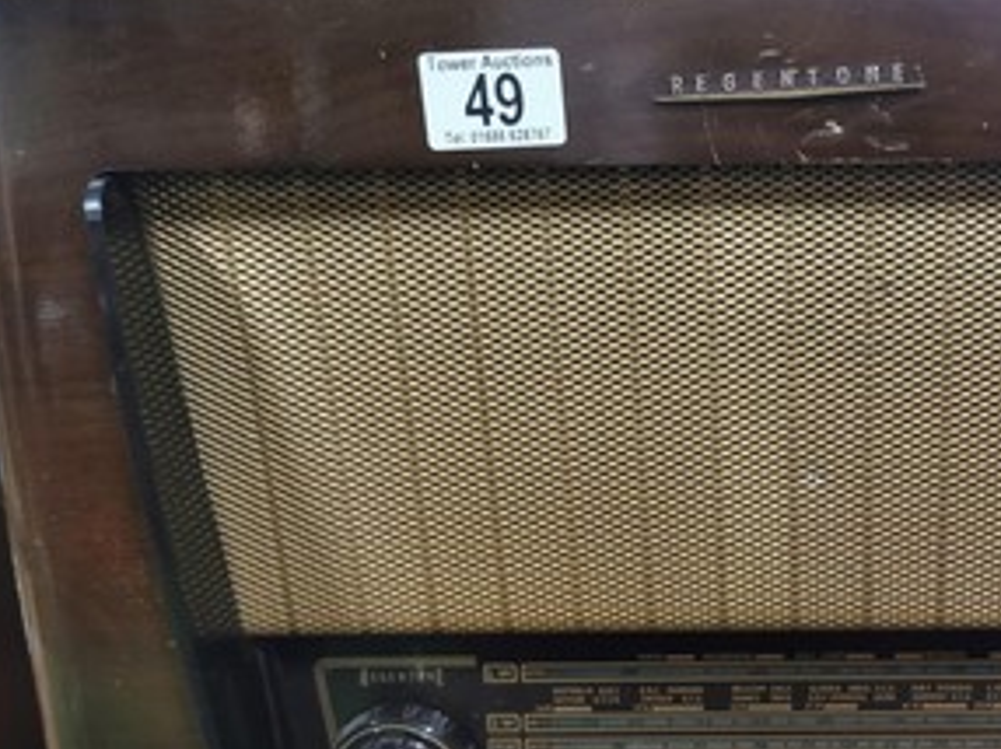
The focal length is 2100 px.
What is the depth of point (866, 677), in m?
0.677
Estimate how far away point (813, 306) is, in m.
0.614
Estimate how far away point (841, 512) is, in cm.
63.8
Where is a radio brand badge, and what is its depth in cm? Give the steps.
Position in the image: (789, 82)
Endpoints: (656, 96), (922, 75)
Apparent span = √((922 - 656)² + (96 - 75)²) = 267 px
Actual span ≈ 7.5 cm
Distance = focal length · actual span / apparent span = 2100 · 7.5 / 267 = 59.0 cm
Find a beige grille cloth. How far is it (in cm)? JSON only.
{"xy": [792, 393], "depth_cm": 62.3}
